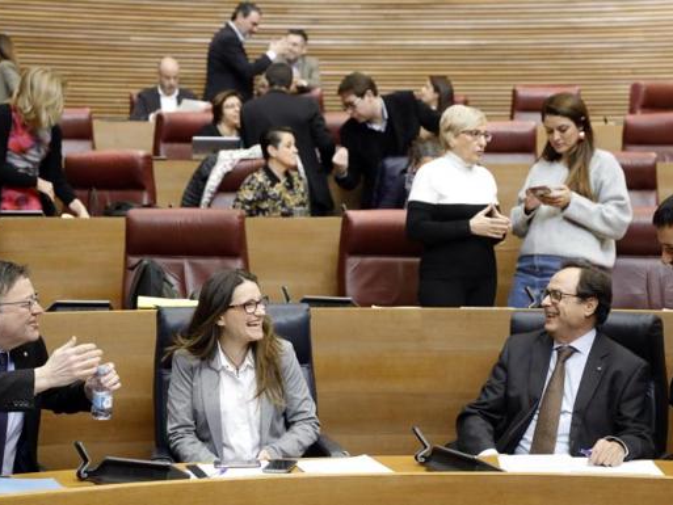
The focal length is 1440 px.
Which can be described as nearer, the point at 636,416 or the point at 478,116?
the point at 636,416

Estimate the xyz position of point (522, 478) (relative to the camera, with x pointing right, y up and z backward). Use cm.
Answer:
(40, -49, -313)

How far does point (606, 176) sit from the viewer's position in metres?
5.08

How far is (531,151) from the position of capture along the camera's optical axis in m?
8.10

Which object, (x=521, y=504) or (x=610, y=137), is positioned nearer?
(x=521, y=504)

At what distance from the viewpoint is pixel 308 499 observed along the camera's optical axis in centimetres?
309

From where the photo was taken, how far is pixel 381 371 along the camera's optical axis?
4.49 meters

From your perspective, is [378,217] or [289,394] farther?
[378,217]

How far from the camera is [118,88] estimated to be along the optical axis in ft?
37.7

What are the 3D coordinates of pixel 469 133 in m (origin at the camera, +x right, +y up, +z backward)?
(0.47, 0.42, -5.09)

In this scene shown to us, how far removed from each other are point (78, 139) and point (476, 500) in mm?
6063

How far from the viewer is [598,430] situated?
393 cm

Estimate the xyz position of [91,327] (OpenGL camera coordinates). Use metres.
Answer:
(-0.73, -0.22, -4.25)

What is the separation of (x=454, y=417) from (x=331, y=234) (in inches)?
58.5

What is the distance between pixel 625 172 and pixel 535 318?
2905 mm

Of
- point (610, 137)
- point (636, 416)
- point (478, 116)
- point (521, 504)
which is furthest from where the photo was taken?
point (610, 137)

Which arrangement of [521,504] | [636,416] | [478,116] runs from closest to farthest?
[521,504] < [636,416] < [478,116]

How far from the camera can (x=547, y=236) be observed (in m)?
5.09

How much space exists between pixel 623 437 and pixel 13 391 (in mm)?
1600

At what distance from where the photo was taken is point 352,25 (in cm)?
1155

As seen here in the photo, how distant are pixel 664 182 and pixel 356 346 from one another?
3451mm

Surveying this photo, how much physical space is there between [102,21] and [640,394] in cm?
807

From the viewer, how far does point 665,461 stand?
3.53 m
